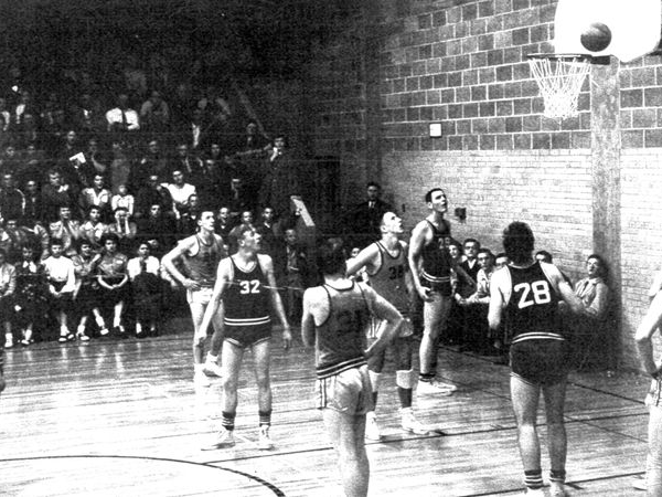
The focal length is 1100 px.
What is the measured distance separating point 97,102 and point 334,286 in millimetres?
13849

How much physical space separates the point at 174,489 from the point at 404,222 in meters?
10.3

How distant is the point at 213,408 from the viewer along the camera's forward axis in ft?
37.1

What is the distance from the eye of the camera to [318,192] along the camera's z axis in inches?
787

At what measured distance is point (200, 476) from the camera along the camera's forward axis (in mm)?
8651

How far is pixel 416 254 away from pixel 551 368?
3.54m

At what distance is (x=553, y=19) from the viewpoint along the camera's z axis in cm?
1404

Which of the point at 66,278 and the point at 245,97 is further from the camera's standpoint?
the point at 245,97

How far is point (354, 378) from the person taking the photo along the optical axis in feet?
22.4

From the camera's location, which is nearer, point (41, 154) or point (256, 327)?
point (256, 327)

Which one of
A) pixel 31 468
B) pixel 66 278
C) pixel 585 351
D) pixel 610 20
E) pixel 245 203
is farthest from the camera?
pixel 245 203

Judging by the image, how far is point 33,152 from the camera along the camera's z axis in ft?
59.6

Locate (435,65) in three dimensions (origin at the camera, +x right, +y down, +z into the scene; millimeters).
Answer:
(1606, -2813, 16950)

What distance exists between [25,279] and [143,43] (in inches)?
274

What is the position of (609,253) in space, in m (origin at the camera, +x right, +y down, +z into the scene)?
(3.36, 0.06, 13.27)

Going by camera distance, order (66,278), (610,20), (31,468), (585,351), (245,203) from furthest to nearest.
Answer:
(245,203) → (66,278) → (585,351) → (31,468) → (610,20)

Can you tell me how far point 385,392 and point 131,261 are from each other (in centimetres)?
579

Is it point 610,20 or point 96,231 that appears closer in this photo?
point 610,20

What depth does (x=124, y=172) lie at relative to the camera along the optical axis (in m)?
18.5

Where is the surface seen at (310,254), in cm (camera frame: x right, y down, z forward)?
(-33, 10, 1800)

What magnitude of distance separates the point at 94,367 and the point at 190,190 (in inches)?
191

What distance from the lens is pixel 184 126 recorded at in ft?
66.1

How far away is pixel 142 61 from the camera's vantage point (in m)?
20.9
